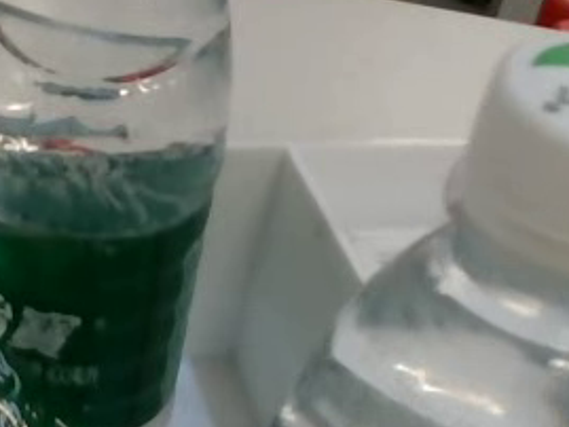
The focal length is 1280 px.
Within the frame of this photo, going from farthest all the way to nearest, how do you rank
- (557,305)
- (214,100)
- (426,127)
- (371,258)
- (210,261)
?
(426,127) → (210,261) → (371,258) → (214,100) → (557,305)

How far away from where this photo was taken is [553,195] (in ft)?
0.488

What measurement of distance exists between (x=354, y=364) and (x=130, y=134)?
0.303ft

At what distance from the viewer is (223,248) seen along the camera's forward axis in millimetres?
359

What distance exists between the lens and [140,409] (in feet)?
0.995

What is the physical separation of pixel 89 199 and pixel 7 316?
0.038 meters

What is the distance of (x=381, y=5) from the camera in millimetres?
619

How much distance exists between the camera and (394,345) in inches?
6.78

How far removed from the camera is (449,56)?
0.589 m

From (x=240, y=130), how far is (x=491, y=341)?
0.347 m

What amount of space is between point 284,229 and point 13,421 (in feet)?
0.385

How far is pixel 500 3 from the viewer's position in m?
1.182

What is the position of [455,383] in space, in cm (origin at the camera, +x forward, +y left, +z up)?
(16.6, -2.2, -2.2)

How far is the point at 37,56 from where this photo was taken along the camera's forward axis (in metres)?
0.244

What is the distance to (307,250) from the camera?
0.334 meters

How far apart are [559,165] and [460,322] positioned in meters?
0.028

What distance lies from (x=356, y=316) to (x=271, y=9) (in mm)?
426

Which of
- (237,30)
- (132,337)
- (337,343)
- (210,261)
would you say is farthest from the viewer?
(237,30)

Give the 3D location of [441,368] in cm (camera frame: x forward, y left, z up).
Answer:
(16.7, -2.0, -2.0)

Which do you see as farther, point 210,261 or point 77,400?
point 210,261

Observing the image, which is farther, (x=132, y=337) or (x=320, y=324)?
(x=320, y=324)

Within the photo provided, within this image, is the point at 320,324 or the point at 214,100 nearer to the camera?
the point at 214,100

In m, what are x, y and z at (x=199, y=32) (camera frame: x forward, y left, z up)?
(0.253, 0.017, 0.036)
